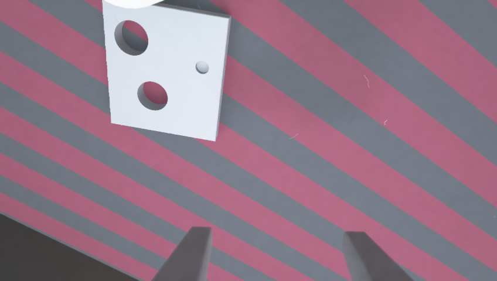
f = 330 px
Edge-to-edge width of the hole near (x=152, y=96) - 2.6 centimetres
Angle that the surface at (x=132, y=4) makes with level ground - 62°
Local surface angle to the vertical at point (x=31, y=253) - 0°
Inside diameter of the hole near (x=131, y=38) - 2.6 centimetres
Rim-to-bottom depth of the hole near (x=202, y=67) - 0.4 centimetres
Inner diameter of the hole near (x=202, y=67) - 1.1 centimetres
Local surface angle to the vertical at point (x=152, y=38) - 90°
